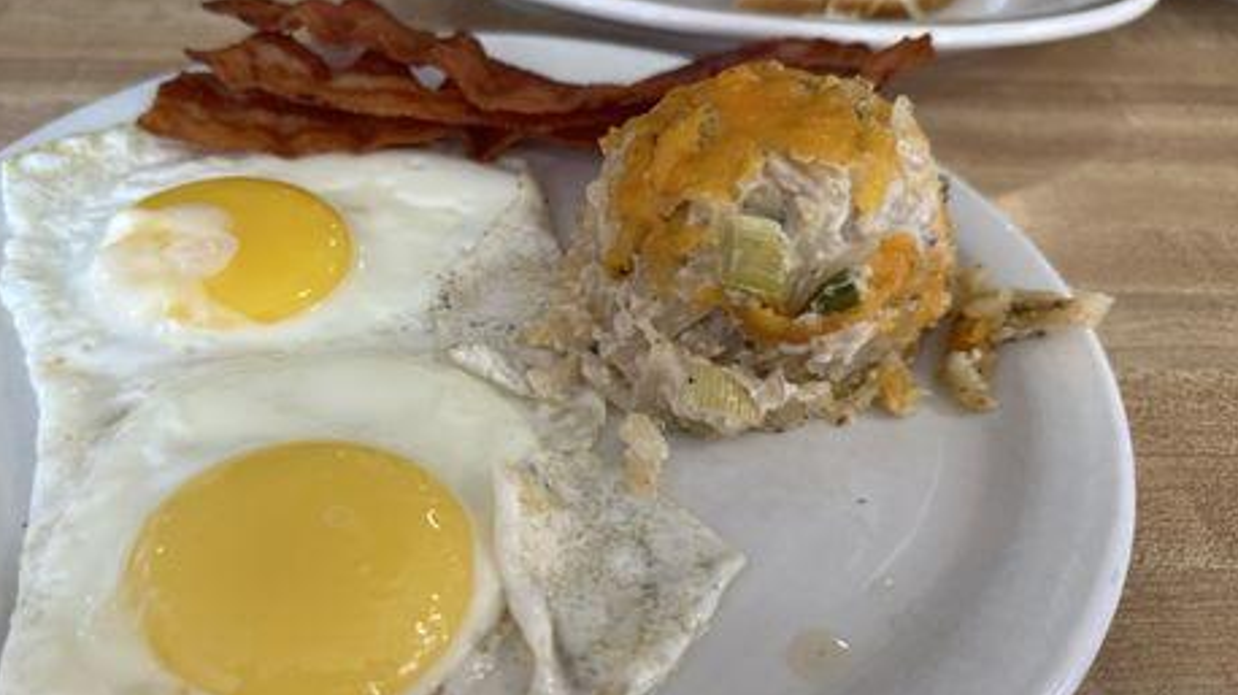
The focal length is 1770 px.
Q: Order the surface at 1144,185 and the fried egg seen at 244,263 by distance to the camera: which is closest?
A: The fried egg seen at 244,263 is the nearer one.
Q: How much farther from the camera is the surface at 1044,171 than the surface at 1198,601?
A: My estimate is 10.4 cm.
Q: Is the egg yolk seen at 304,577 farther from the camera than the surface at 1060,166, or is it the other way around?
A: I'd go with the surface at 1060,166.
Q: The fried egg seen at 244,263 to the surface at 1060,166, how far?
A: My estimate is 18.7 cm.
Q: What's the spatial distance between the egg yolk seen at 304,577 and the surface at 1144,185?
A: approx 22.1 cm
